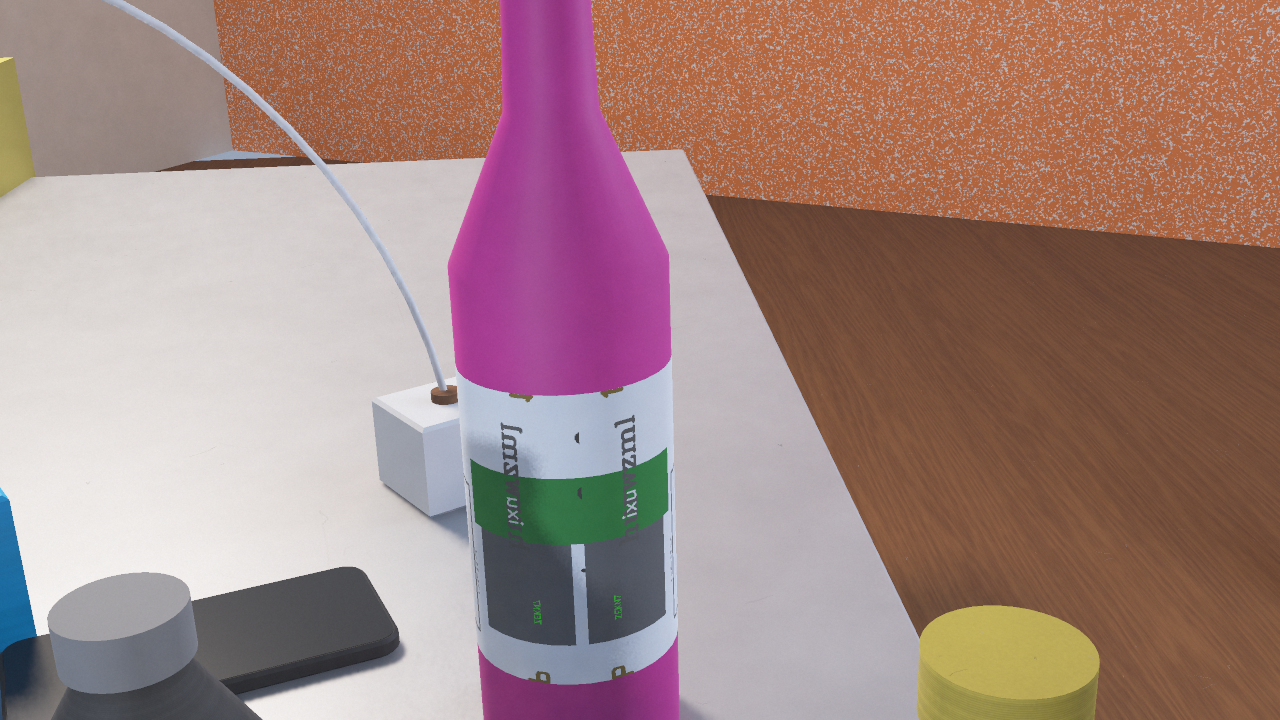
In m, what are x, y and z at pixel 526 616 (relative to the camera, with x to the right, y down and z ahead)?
(-0.040, 0.090, 0.492)

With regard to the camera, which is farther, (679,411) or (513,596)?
(679,411)

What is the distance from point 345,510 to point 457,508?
0.192 ft

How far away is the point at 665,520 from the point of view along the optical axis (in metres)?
0.499

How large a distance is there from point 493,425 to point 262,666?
0.587 feet

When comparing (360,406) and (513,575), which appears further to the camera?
(360,406)

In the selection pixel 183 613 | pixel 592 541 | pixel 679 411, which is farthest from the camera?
pixel 679 411

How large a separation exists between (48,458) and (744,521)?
40.3 centimetres

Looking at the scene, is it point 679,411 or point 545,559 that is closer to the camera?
point 545,559

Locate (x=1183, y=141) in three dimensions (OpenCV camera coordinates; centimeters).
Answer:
(127.0, -51.1, 328.2)

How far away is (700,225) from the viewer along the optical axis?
124.8 cm

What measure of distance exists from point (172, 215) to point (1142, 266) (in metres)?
2.400

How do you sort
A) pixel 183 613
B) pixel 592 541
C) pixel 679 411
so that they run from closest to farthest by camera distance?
pixel 183 613 < pixel 592 541 < pixel 679 411

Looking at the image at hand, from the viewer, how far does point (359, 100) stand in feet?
14.414

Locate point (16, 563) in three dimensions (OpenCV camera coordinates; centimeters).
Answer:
(-26.4, 8.6, 59.5)

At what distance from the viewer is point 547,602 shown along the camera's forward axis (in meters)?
0.487

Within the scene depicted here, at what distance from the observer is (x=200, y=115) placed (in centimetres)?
456.5

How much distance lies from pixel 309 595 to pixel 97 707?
32.5cm

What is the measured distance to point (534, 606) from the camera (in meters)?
0.489

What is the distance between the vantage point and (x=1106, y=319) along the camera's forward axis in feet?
9.239

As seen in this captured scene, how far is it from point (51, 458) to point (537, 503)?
44.5 cm

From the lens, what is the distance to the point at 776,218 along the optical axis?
3.649 m

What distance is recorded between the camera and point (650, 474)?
485mm
